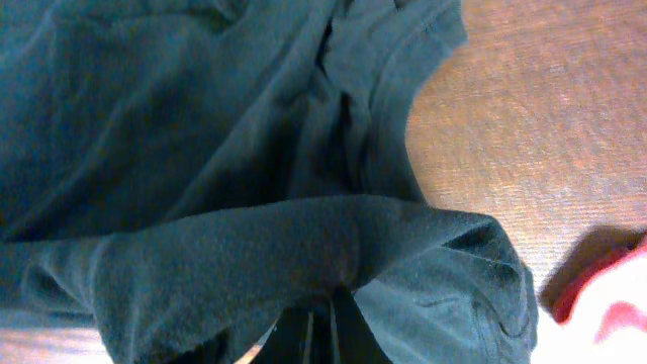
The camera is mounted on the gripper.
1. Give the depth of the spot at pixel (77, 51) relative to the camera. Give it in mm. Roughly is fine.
242 millimetres
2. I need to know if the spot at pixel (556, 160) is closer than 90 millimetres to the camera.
no
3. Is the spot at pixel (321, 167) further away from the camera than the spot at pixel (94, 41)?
no
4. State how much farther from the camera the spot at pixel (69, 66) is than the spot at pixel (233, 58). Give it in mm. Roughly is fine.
34 millimetres
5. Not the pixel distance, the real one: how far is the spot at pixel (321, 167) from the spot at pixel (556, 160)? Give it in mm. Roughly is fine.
123 millimetres
